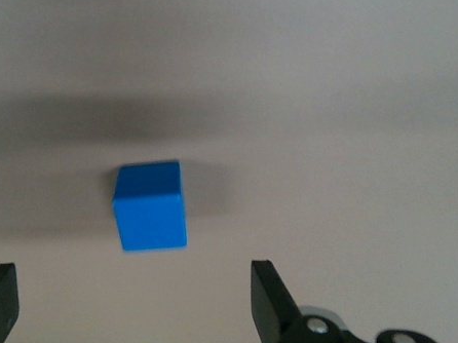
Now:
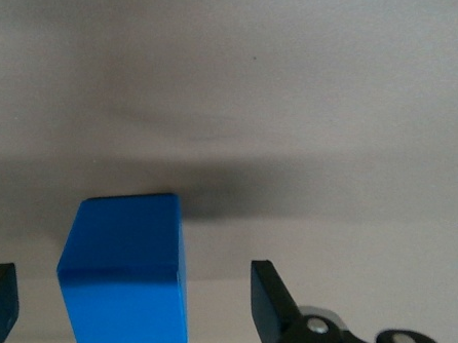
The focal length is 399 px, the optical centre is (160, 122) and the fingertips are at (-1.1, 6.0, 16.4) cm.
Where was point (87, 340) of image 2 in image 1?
[128, 243]
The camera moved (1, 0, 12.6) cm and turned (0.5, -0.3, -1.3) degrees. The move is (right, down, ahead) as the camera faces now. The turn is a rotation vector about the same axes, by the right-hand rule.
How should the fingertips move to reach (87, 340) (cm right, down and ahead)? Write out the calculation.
Same point in image 1: (128, 243)
Lens distortion: small
With the camera's turn undone = (128, 243) rotated by (-0.5, 0.3, 1.3) degrees = (127, 246)
Shift in y = 246 − 340 = -94 px
Pixels from centre = 246 − 122 = 124 px
Depth = (focal length × move down − pixels from centre × move ahead) ÷ shift = (399 × 0 − 124 × 12.6) ÷ (-94) = (0 − 1562.4) ÷ (-94) = -1562.4 ÷ (-94) = 16.6 cm
Right of the camera = (x − centre x) × depth ÷ focal length = (87 − 160) × 16.6 ÷ 399 = -3.0 cm
Down from the camera = (y − centre y) × depth ÷ focal length = (340 − 122) × 16.6 ÷ 399 = 9.1 cm
Offset = (right, down, depth) − fingertips = (-3.0, 9.1, 16.6) − (-1.1, 6.0, 16.4) = (-1.9, 3.1, 0.2) cm
Between the fingers? no
